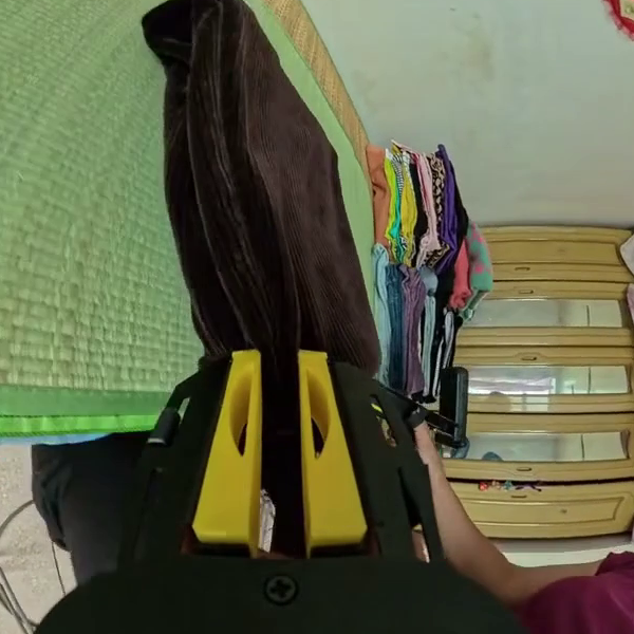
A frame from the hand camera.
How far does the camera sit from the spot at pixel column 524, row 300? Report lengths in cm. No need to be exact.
That's 207 centimetres.
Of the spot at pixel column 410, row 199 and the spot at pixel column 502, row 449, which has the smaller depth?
The spot at pixel column 410, row 199 is nearer the lens.
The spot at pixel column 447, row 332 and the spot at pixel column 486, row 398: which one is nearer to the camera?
The spot at pixel column 447, row 332 is closer to the camera.
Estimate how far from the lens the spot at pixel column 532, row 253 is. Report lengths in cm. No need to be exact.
I'd estimate 204 centimetres.
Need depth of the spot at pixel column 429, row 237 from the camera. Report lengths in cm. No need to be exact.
Looks like 125 centimetres.
